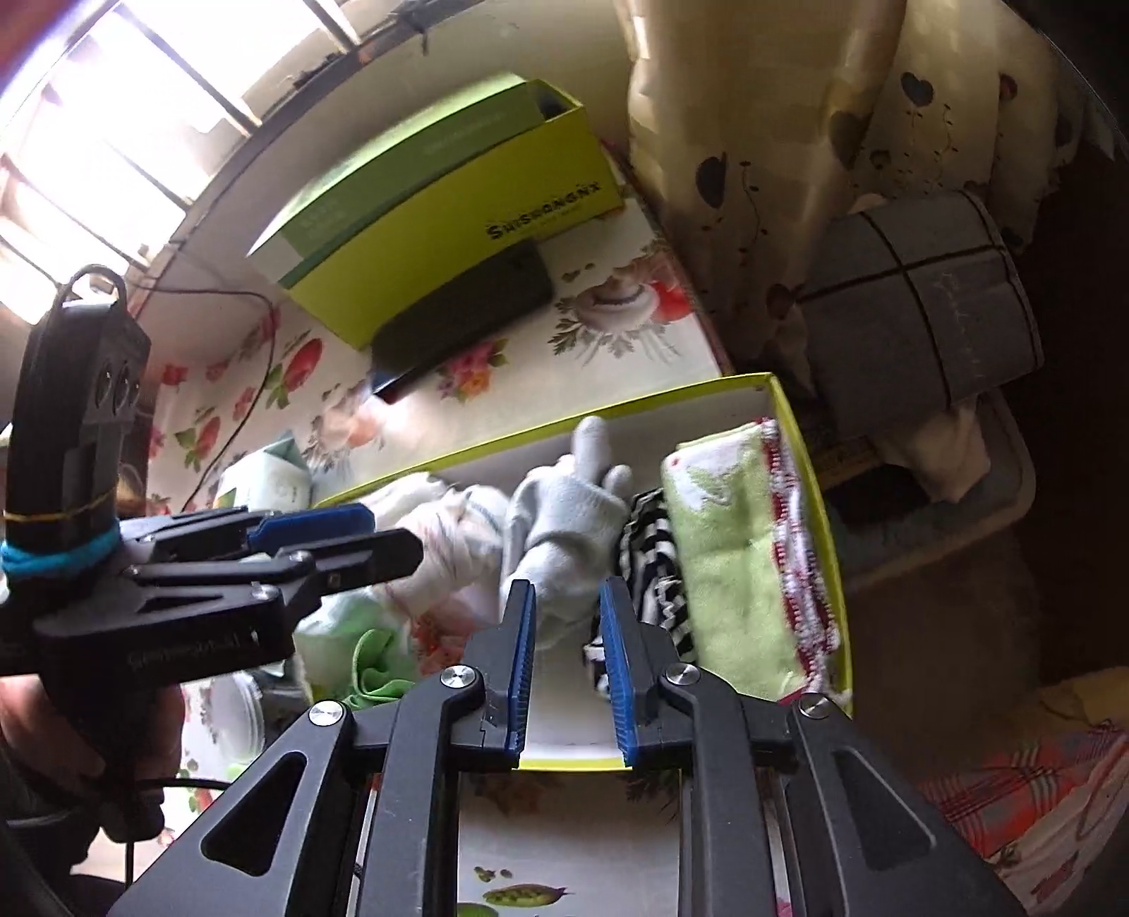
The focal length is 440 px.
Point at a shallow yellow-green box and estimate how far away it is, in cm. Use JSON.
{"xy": [547, 180], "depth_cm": 26.5}
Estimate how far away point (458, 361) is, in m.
0.300
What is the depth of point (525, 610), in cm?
10.8
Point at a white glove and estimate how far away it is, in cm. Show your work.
Location: (566, 517)
Opposite edges: (507, 515), (612, 546)
Size in pixels = sqrt((612 - 507)^2 + (546 - 515)^2) = 109 px
Actual size ≈ 4.5 cm
Distance = focal length * actual size / size in pixels = 440 * 4.5 / 109 = 18.2 cm
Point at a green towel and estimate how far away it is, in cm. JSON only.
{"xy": [715, 482], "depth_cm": 16.2}
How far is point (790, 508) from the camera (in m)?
0.145
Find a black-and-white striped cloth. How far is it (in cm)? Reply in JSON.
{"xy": [644, 552], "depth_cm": 17.4}
